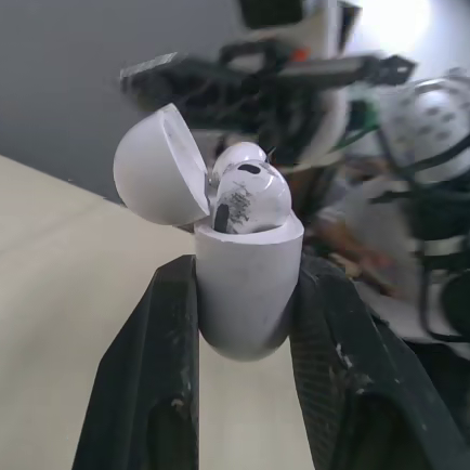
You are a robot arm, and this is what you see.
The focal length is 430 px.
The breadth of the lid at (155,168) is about 0.7 in.
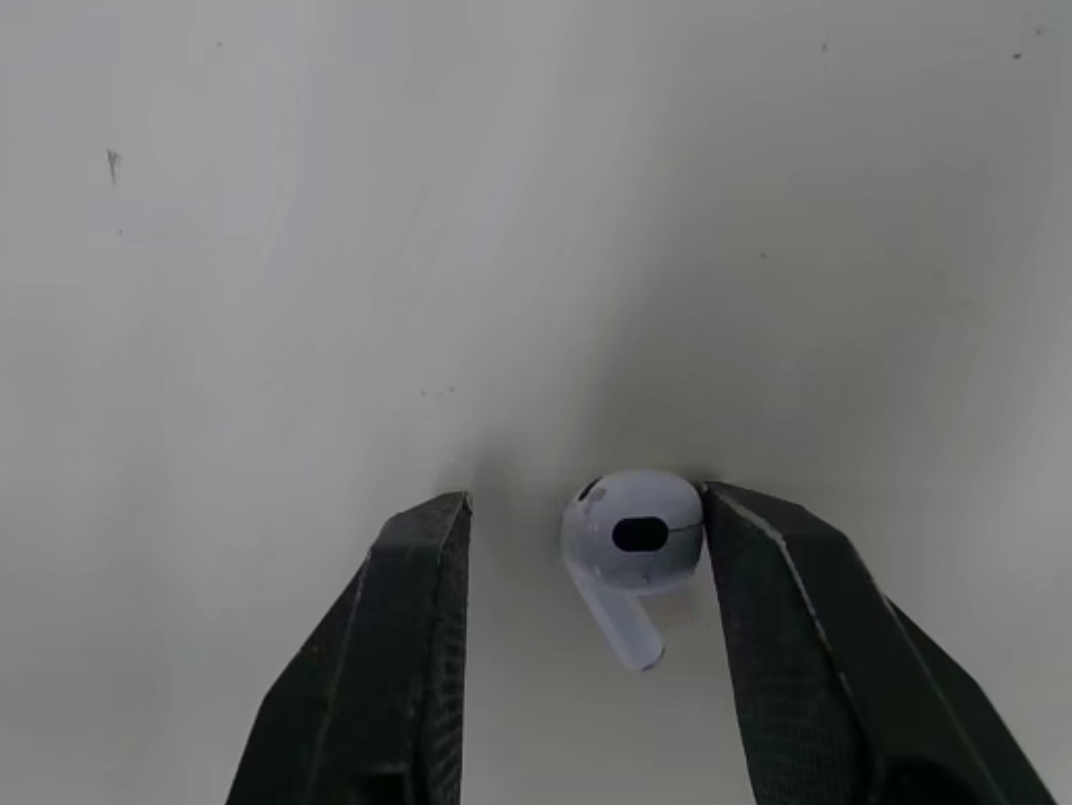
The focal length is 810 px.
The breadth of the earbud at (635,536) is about 0.6 in.
